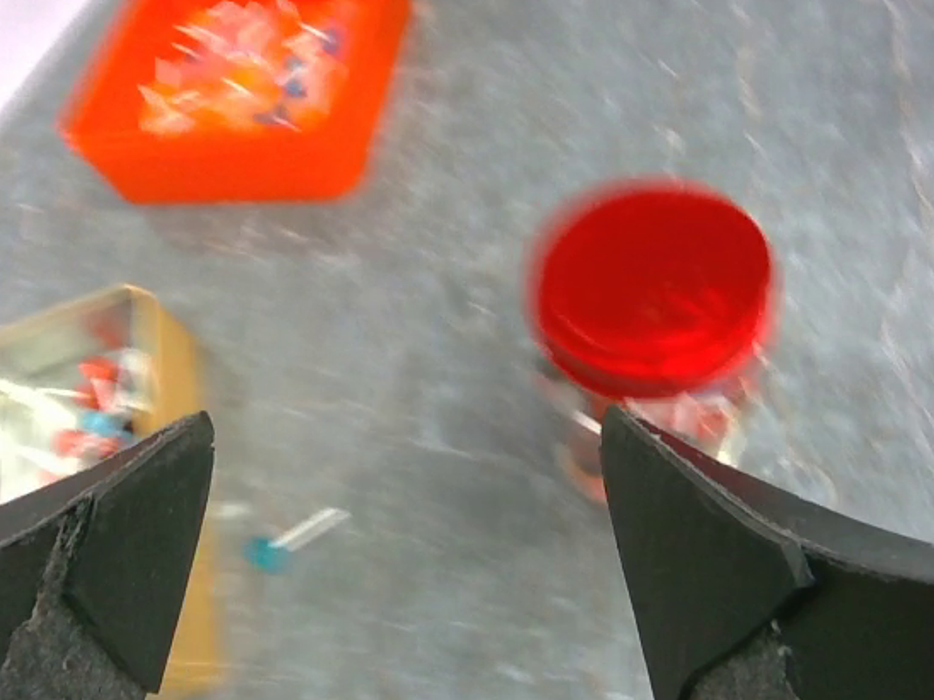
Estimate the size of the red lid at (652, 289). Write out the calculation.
Real size: about 6.0 cm
Edges: (532, 289), (769, 289)
Size in the image = 769 - 532 = 237 px
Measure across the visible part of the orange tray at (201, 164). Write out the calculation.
Real size: about 20.3 cm
Edges: (87, 72), (392, 63)
Size in the image = sqrt((392 - 87)^2 + (72 - 63)^2) = 305 px
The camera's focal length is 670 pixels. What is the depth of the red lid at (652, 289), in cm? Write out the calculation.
Depth = focal length * real size / size in the image = 670 * 6.0 / 237 = 17.0 cm
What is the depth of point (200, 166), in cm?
39.4
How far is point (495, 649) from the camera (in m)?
0.263
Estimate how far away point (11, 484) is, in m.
0.364
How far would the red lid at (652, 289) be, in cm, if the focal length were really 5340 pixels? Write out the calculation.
Depth = focal length * real size / size in the image = 5340 * 6.0 / 237 = 135.2 cm
